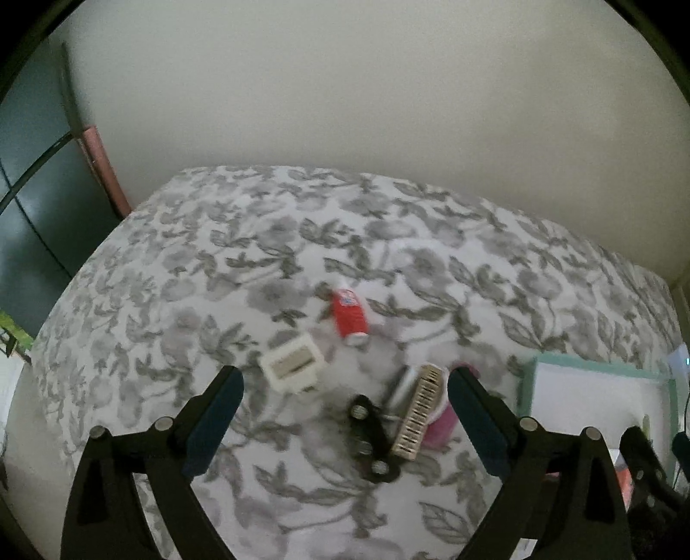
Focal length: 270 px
Q1. narrower than 20 millimetres, the white charger block @ (293,366)?
[A] No
[B] Yes
A1. [A] No

Q2. Depth estimate for the white charger block @ (293,366), please.
[A] 349 millimetres
[B] 134 millimetres
[C] 216 millimetres
A2. [C] 216 millimetres

Q3. distance from camera to the bedspread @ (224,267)?
[A] 72 millimetres
[B] 335 millimetres
[C] 33 millimetres
[D] 155 millimetres
A3. [B] 335 millimetres

